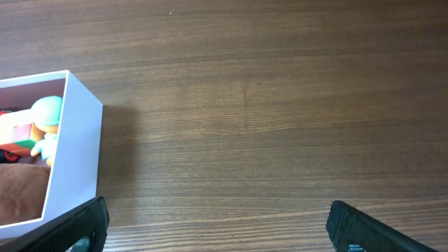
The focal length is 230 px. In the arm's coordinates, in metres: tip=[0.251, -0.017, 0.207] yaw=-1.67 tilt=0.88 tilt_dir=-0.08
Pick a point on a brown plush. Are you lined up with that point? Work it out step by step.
Brown plush: at (24, 178)
Where the gripper would land if lowered straight down: (226, 227)
Error right in the picture ≈ -0.237 m
Error up in the picture ≈ 0.048 m
Picture right, in the arm's axes = (cos(yaw), sin(yaw)) = (cos(-1.67), sin(-1.67)) = (-0.099, -0.995)
Picture up, in the arm's axes = (-sin(yaw), cos(yaw)) = (0.995, -0.099)
Move = error right × picture right + error up × picture up = -0.237 × (-0.099, -0.995) + 0.048 × (0.995, -0.099) = (0.071, 0.231) m
Target = tip + move = (0.251, -0.017) + (0.071, 0.231) = (0.322, 0.214) m
Distance to move = √(0.071² + 0.231²) = 0.242 m
Lined up (within 0.02 m)? 0.242 ≥ 0.02, so no
